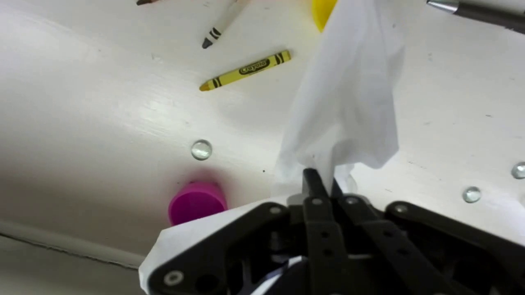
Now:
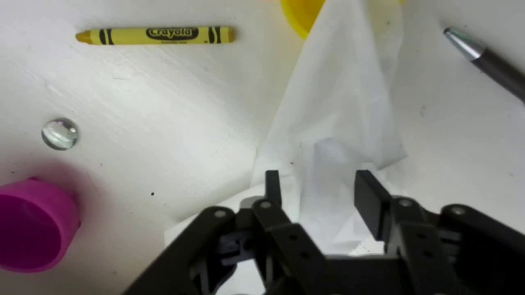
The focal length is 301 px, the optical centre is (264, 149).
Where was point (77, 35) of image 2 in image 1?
[200, 87]
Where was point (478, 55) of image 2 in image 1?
[456, 8]
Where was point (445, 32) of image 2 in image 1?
[427, 2]
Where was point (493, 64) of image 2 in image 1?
[469, 9]
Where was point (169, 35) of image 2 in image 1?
[253, 69]
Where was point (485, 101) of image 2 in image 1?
[473, 35]
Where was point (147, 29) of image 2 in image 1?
[239, 69]
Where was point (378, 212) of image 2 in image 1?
on the gripper
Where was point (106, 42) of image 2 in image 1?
[218, 86]
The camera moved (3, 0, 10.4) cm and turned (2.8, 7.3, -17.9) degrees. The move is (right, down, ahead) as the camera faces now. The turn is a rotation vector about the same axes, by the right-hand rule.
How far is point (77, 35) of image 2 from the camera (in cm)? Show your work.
Match in image 1: (200, 87)
Lens distortion: small
Without the rotation = (200, 87) rotated by (-2.8, -7.3, 17.9) degrees = (181, 77)
Disparity in x = 181 - 77 = 104 px
Pixels from centre = 181 - 264 = -83 px
Depth = (focal length * move right - pixels from centre * move ahead) / disparity = (301 * 3 - (-83) * 10.4) / 104 = (903 - (-863.2)) / 104 = 1766.2 / 104 = 17.0 cm
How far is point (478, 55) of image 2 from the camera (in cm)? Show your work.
Match in image 1: (456, 8)
Lens distortion: small
Without the rotation = (456, 8) rotated by (-2.8, -7.3, 17.9) degrees = (432, 89)
Disparity in x = 432 - 478 = -46 px
Pixels from centre = 432 - 264 = 168 px
Depth = (focal length * move right - pixels from centre * move ahead) / disparity = (301 * 3 - 168 * 10.4) / (-46) = (903 - 1747.2) / (-46) = -844.2 / (-46) = 18.4 cm
